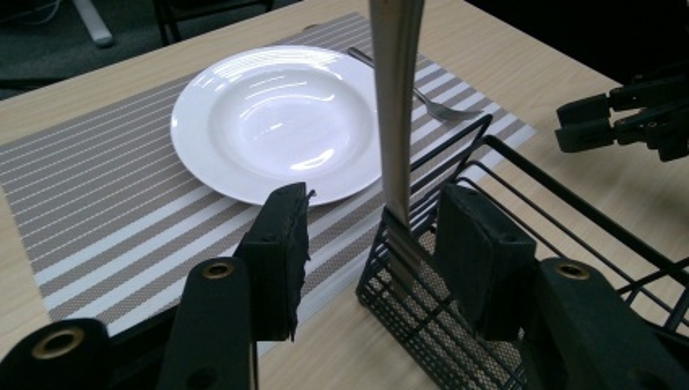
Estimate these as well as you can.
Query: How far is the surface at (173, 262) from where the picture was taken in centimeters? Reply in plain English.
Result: 26.8 centimetres from the camera.
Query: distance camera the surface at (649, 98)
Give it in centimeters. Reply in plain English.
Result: Estimated at 30.2 centimetres.
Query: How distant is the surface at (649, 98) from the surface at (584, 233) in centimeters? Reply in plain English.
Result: They're about 12.8 centimetres apart.
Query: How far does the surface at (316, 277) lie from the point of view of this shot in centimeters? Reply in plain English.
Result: Somewhere near 27.0 centimetres.
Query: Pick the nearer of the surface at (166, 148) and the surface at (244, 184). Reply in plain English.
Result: The surface at (244, 184), it seems.
